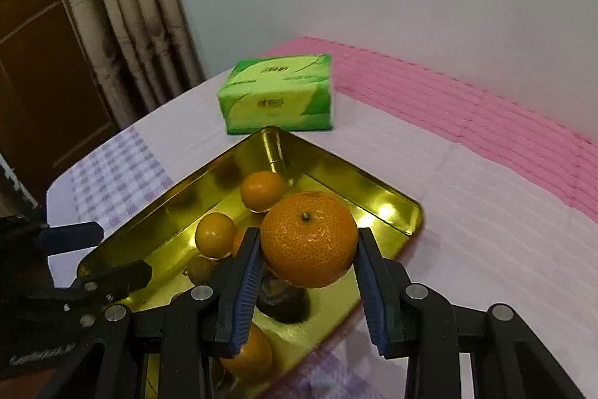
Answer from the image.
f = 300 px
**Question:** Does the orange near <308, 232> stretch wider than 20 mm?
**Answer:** Yes

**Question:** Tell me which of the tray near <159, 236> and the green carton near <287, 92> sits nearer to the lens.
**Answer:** The tray

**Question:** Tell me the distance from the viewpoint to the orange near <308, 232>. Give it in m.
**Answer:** 0.101 m

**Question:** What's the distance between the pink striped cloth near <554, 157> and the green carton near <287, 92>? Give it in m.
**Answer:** 0.327 m

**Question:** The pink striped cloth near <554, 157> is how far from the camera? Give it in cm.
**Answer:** 26.1 cm

